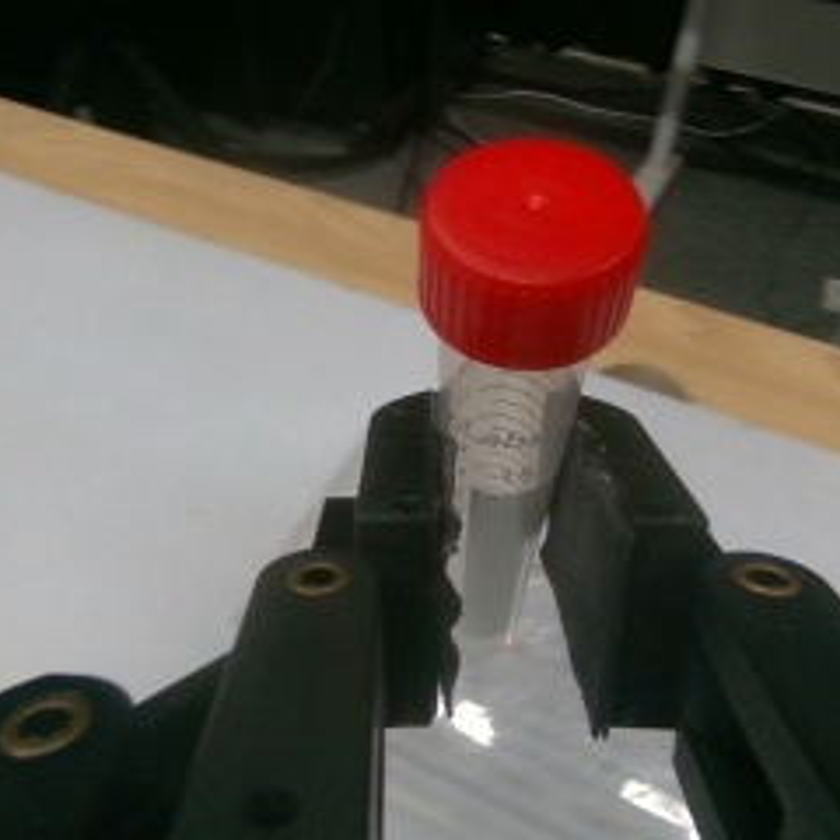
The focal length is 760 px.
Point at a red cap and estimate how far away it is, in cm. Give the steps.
Pixel: (533, 225)
Opposite edges: (535, 141), (535, 369)
Size in the image = 369 - 141 = 228 px
True size ~ 1.8 cm
Depth = focal length * true size / size in the image = 760 * 1.8 / 228 = 6.0 cm
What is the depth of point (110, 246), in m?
0.41
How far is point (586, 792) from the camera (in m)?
0.23
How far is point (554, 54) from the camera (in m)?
2.02
